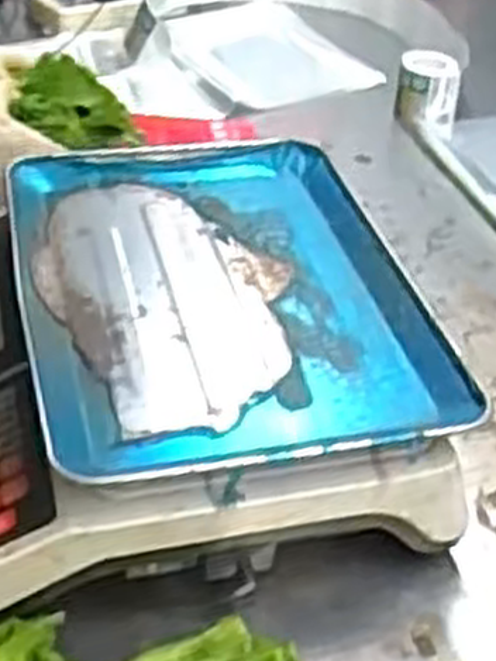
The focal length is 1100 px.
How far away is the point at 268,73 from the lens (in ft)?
4.617

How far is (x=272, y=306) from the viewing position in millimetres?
695

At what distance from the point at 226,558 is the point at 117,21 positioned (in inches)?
32.84

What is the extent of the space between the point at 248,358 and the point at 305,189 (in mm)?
210

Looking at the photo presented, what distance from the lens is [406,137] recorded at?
3.634 ft

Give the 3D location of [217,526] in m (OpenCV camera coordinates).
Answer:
(-0.015, 0.099, 0.587)

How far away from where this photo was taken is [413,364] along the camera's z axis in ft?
2.155

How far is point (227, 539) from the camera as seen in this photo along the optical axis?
595mm

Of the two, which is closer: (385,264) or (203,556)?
(203,556)

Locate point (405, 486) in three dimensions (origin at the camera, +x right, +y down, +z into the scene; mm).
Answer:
(85, 84, 612)

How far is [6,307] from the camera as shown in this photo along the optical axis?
28.65 inches

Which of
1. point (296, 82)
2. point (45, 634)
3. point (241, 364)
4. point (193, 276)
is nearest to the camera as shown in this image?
point (45, 634)

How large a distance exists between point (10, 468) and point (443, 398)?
0.239 m

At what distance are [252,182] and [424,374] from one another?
241mm

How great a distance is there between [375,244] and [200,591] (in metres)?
0.261

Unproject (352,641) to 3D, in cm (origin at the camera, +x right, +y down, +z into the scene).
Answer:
(5.7, 16.7, 62.6)

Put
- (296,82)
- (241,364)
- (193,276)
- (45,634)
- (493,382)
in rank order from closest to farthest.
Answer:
1. (45,634)
2. (241,364)
3. (193,276)
4. (493,382)
5. (296,82)

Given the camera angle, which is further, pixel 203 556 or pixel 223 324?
pixel 223 324

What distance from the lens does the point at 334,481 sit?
23.65 inches

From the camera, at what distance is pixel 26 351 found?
67.0cm

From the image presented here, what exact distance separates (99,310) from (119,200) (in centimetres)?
14.1

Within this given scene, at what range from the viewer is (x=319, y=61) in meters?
1.399

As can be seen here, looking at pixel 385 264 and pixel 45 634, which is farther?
pixel 385 264
